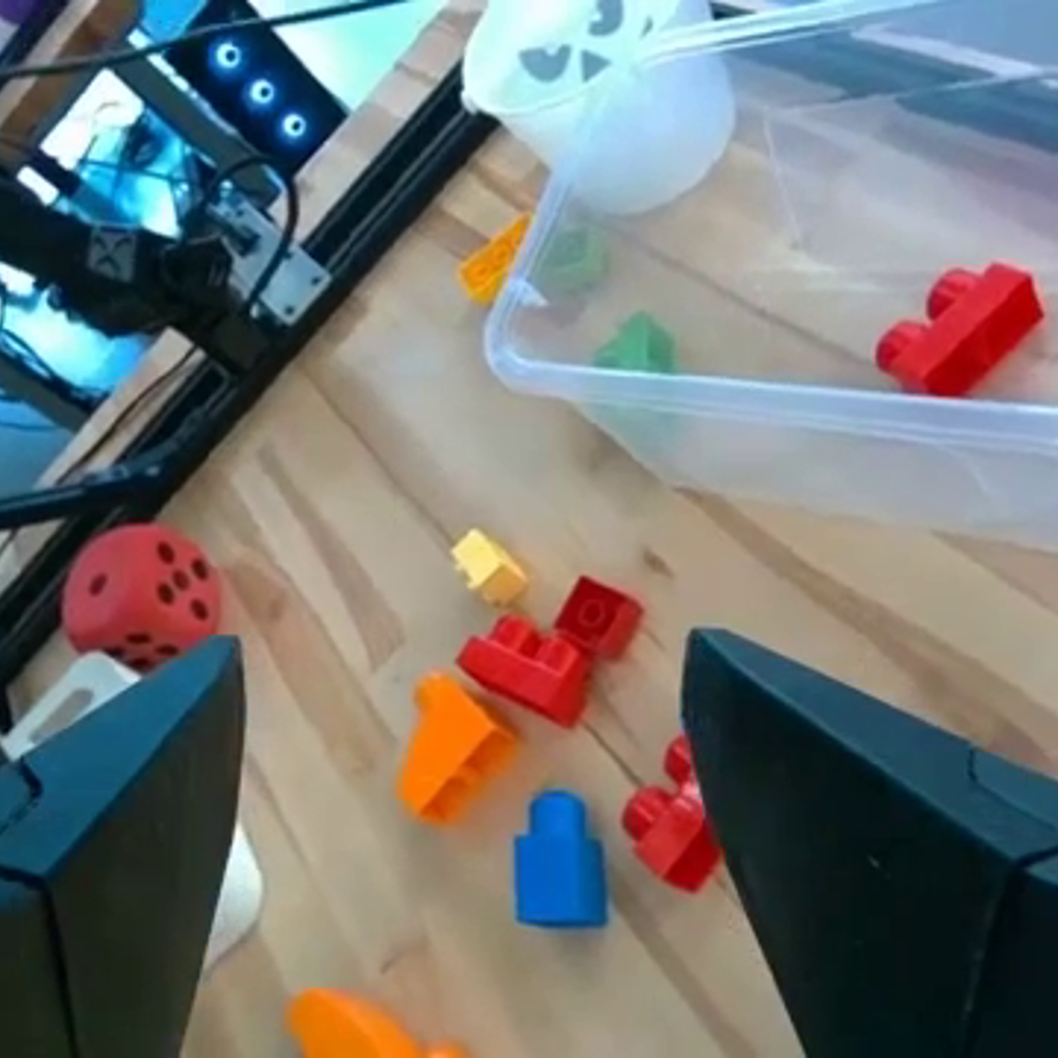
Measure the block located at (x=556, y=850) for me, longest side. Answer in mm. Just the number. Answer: 59
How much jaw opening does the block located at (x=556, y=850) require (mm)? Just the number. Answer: 40
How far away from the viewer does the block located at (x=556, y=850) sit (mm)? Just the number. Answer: 433
